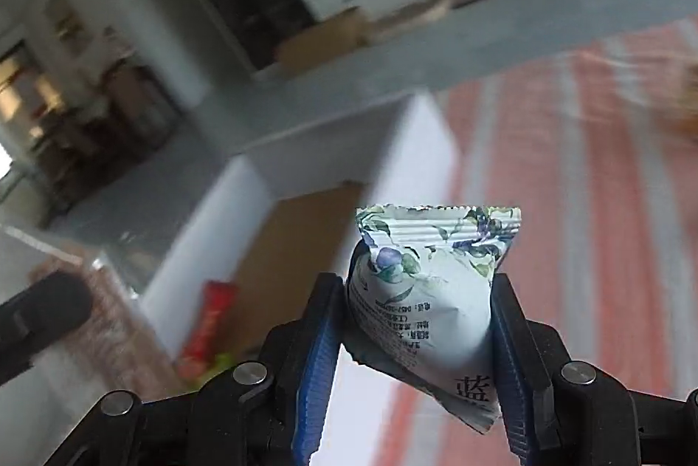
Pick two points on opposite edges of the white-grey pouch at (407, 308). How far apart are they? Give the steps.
Actual size ≈ 3.5 cm
Opposite edges: (348, 301), (490, 319)
Size in the image = √((490 − 348)² + (319 − 301)²) = 143 px
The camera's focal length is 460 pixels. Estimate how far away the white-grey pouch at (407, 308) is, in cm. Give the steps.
Depth = focal length × actual size ÷ size in the image = 460 × 3.5 ÷ 143 = 11.3 cm
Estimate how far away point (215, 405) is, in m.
0.066
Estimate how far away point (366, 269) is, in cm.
10.5
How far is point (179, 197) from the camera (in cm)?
270.6
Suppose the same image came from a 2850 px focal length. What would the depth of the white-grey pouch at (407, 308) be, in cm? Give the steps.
Depth = focal length × actual size ÷ size in the image = 2850 × 3.5 ÷ 143 = 69.8 cm
